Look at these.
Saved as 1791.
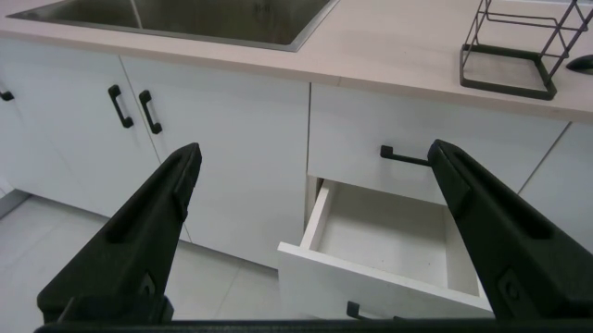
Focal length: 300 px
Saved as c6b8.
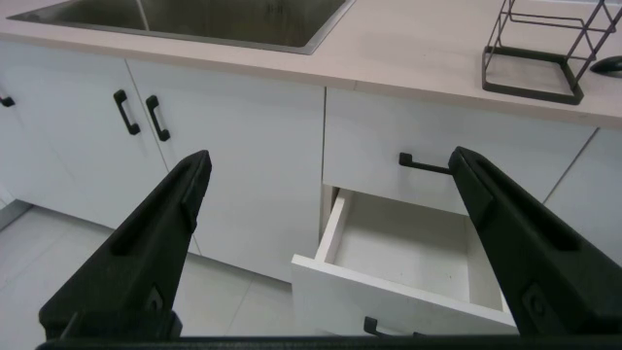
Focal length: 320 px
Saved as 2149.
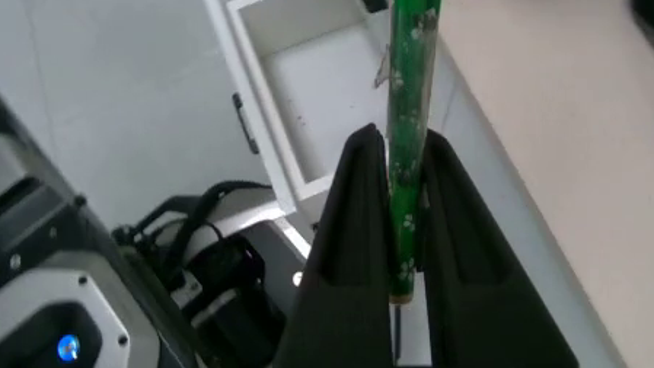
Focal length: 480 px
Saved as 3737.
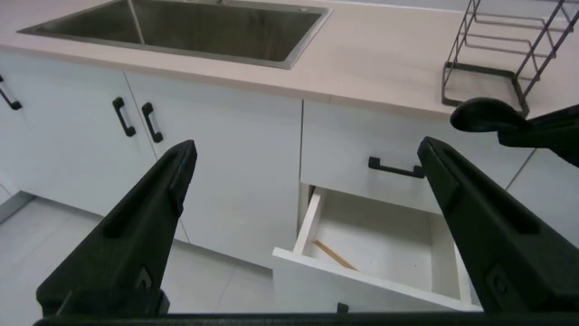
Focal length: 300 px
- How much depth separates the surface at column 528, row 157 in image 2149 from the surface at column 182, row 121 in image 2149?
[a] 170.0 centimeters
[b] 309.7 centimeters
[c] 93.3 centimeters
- [c] 93.3 centimeters
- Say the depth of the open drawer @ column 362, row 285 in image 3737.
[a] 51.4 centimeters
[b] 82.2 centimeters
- [a] 51.4 centimeters
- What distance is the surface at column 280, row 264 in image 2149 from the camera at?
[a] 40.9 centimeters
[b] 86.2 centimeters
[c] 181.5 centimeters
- [b] 86.2 centimeters
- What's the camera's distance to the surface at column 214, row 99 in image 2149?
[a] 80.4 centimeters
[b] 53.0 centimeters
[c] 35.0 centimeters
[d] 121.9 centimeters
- [d] 121.9 centimeters
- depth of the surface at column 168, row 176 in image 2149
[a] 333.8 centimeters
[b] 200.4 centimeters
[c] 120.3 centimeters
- [c] 120.3 centimeters
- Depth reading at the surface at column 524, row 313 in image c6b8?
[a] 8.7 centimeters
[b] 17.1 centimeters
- [a] 8.7 centimeters
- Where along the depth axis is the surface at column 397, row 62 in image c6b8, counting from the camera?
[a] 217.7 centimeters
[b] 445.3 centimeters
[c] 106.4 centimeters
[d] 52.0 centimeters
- [d] 52.0 centimeters
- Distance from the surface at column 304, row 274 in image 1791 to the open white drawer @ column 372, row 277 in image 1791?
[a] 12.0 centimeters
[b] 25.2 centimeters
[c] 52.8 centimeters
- [a] 12.0 centimeters
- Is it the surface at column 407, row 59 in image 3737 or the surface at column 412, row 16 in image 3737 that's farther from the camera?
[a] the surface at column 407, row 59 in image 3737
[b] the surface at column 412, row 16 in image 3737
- [b] the surface at column 412, row 16 in image 3737
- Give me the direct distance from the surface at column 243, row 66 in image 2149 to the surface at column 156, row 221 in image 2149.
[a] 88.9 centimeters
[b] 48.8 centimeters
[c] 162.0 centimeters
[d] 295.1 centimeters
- [b] 48.8 centimeters
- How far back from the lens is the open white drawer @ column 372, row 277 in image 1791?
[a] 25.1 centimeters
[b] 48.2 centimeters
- [b] 48.2 centimeters
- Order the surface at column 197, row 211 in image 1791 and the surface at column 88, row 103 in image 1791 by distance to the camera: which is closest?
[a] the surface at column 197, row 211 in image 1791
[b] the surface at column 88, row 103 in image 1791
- [b] the surface at column 88, row 103 in image 1791
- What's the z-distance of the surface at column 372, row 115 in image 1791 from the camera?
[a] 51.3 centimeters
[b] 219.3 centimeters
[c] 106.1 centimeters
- [a] 51.3 centimeters
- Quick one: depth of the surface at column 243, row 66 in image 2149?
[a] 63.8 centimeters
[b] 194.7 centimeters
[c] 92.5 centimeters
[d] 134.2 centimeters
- [a] 63.8 centimeters
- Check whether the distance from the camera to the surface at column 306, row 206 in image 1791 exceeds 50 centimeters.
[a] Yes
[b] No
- [a] Yes
